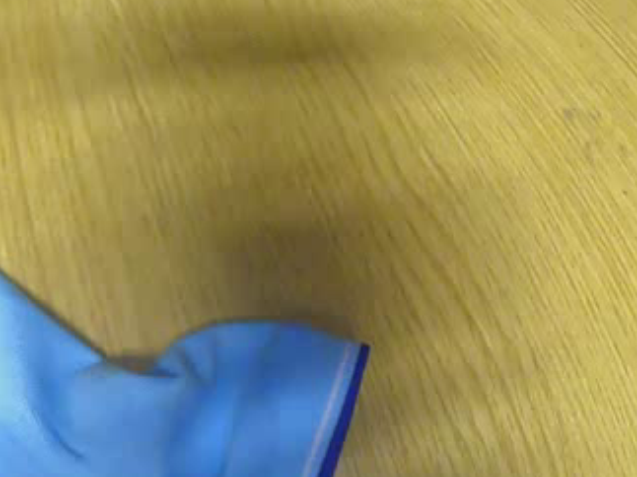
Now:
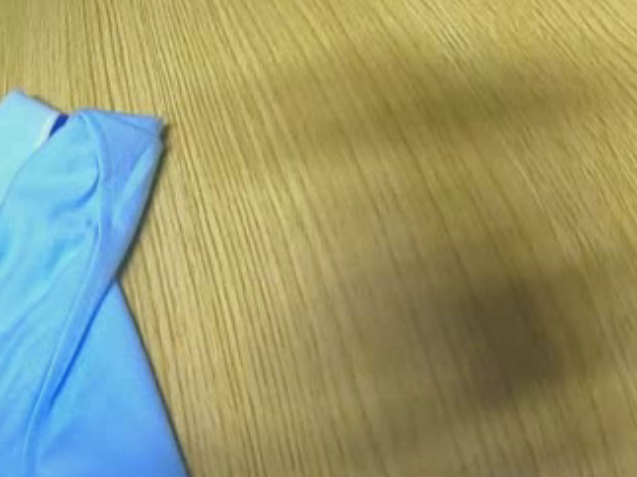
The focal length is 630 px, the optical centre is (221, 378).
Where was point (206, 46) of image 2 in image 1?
out of view
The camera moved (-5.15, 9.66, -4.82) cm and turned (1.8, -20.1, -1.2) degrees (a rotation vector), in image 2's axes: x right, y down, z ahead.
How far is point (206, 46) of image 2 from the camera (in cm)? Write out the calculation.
Match in image 1: out of view, so can't triangulate
Depth by eye ≈ 24.9 cm
